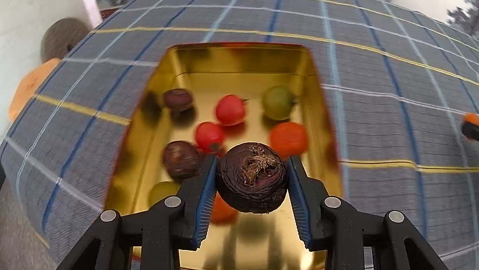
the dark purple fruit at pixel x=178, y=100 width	1.2 inches.
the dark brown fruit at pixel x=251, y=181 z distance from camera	3.8 inches.
